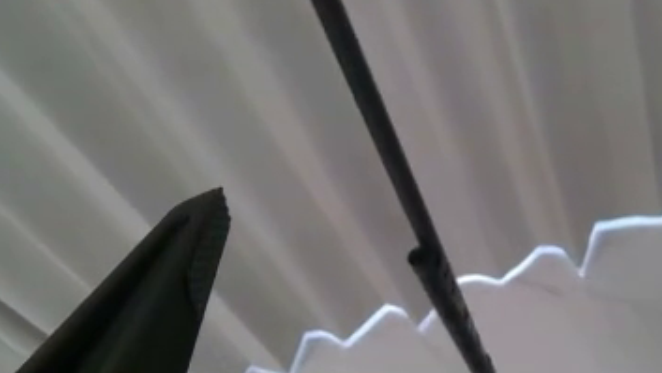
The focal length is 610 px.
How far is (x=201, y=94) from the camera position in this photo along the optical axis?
1.12m

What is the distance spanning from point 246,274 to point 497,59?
69.6 cm

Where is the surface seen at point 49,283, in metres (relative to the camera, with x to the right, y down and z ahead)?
(-0.567, 0.202, 1.307)

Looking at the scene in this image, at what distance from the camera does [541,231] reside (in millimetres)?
1379

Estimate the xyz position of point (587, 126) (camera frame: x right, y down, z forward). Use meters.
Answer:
(0.538, -0.126, 1.222)

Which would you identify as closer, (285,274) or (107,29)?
(107,29)

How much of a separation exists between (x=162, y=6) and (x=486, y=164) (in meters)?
0.68

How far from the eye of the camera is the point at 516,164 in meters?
1.26

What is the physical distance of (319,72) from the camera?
111.7 cm

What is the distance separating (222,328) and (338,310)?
10.67 inches

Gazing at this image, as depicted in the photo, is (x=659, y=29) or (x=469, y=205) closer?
(x=659, y=29)

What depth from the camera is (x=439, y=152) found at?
1.24 metres

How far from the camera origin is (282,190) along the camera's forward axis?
4.086 ft

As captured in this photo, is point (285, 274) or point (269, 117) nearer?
point (269, 117)

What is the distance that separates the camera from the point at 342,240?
133.7 cm

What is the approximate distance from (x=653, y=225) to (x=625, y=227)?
64 millimetres

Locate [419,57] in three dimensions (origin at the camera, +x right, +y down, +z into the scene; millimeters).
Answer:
(165, -236, 1119)

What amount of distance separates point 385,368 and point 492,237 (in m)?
0.39

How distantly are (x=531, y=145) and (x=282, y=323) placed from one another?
0.71 m

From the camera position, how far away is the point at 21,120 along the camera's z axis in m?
1.12

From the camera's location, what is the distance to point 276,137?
117.6cm
